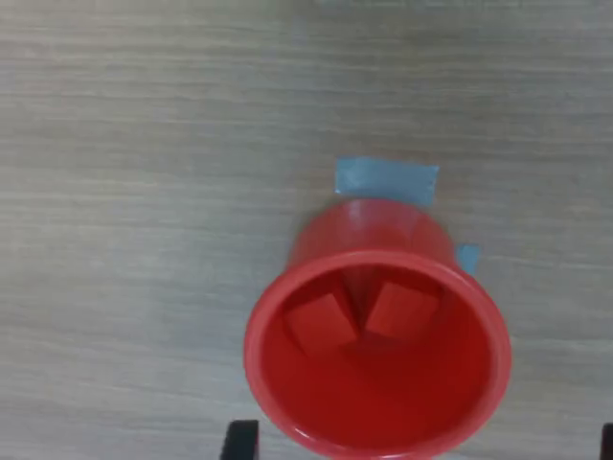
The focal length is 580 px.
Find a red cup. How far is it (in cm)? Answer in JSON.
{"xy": [377, 349], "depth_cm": 28.2}
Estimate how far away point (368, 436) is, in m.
0.234
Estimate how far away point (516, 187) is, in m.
0.254
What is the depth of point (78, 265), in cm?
29.3
